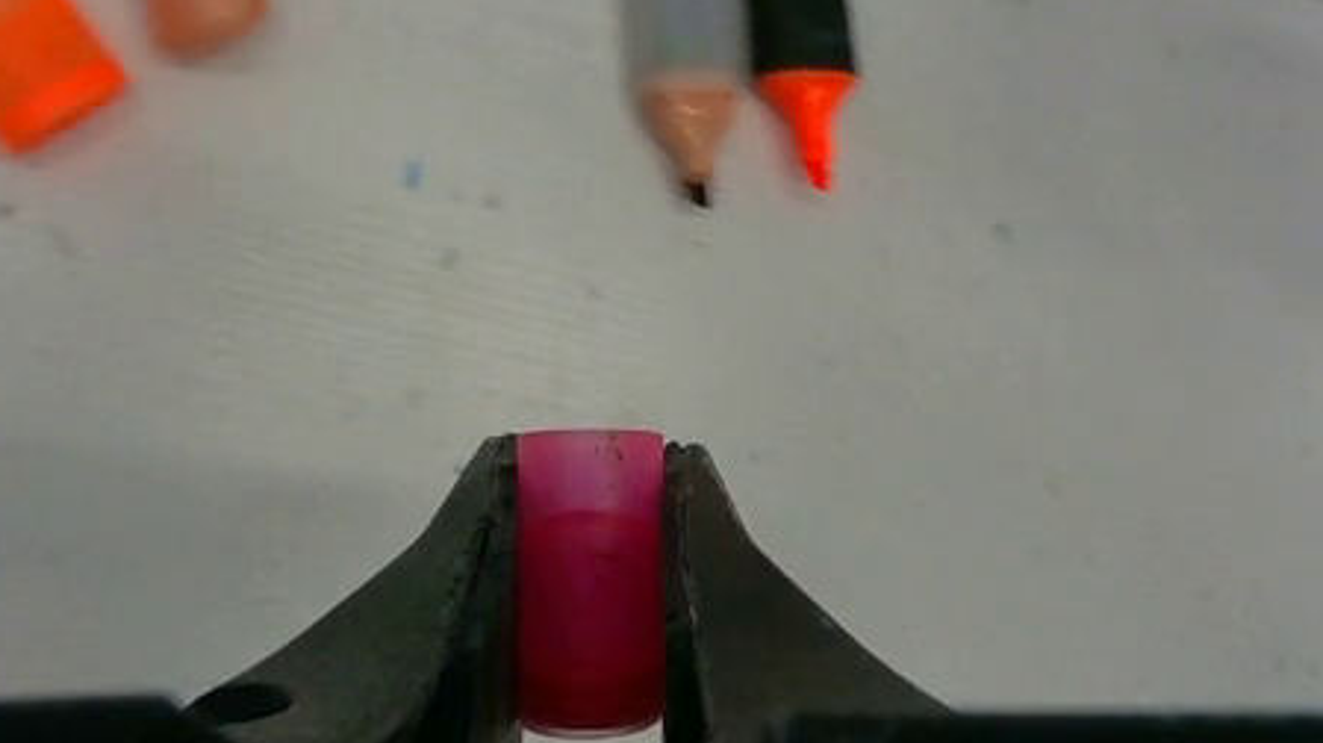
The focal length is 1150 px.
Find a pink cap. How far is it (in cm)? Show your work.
Pixel: (590, 626)
Endpoints: (589, 431), (589, 732)
Size in pixels = 732 − 431 = 301 px
True size ≈ 3.1 cm
Distance from the camera = focal length × true size / size in pixels = 1150 × 3.1 / 301 = 11.8 cm
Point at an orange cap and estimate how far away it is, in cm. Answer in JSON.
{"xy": [7, 36], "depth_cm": 20.4}
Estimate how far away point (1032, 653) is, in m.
0.301
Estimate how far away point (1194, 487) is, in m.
0.331
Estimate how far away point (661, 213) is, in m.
0.269
